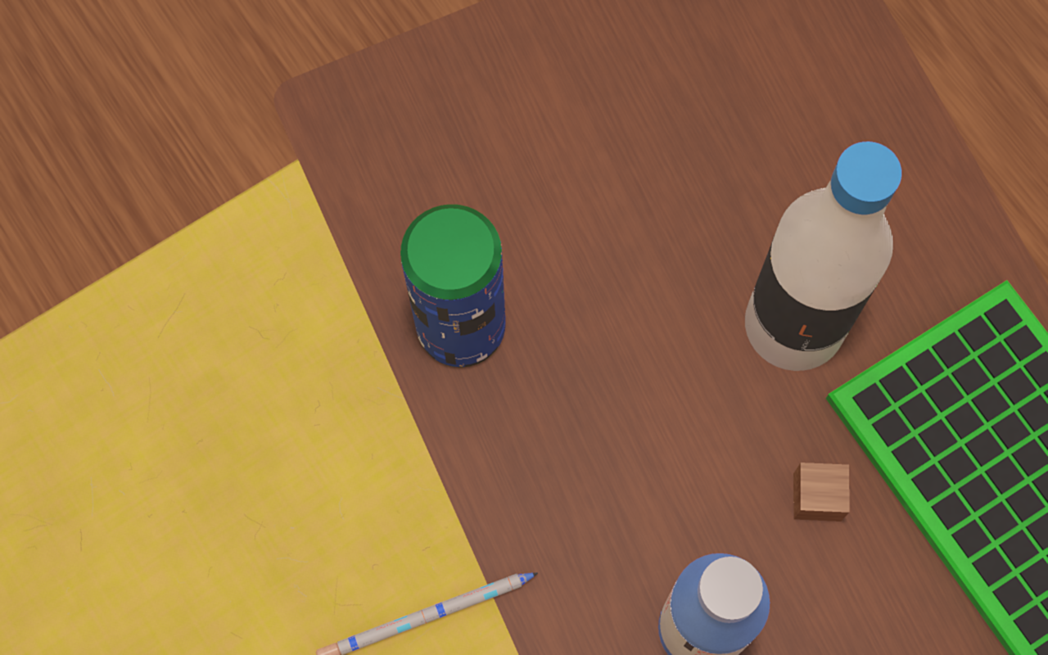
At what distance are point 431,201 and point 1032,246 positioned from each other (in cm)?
84.3

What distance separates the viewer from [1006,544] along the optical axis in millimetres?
943

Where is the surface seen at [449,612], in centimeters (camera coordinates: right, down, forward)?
(-4.2, 16.0, 94.5)

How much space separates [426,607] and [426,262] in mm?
206

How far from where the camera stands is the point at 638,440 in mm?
980

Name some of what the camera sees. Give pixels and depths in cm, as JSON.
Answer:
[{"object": "cube", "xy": [821, 492], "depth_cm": 94.2}, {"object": "can", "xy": [455, 283], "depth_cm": 86.8}]

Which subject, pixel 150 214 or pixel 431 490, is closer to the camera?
pixel 431 490

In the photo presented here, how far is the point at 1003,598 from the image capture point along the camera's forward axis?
93.4 centimetres

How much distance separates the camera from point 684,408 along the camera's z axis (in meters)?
0.985

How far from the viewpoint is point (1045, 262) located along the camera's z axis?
165.2cm

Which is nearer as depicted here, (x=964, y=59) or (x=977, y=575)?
(x=977, y=575)

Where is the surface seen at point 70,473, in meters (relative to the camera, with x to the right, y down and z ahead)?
(-0.263, 0.085, 0.976)

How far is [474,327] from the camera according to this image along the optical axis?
923mm

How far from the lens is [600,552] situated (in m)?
0.960

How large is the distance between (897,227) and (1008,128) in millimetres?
739

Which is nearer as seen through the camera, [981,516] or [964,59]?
[981,516]

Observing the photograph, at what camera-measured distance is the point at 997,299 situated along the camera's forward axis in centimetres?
99.0

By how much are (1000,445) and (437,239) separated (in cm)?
34.7
